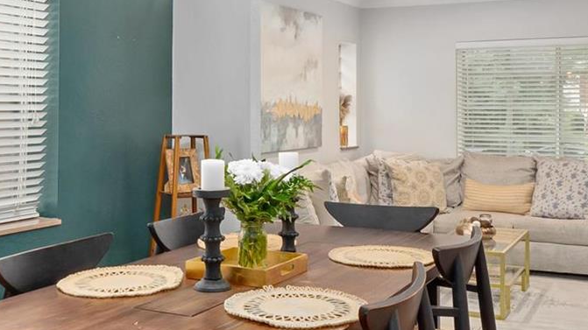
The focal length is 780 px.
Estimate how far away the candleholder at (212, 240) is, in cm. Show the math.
Opposite edges: (211, 189), (212, 292)
True size ≈ 29.3 cm
Size in pixels = sqrt((212 - 211)^2 + (292 - 189)^2) = 103 px
Distance = focal length * true size / size in pixels = 780 * 29.3 / 103 = 221.9 cm
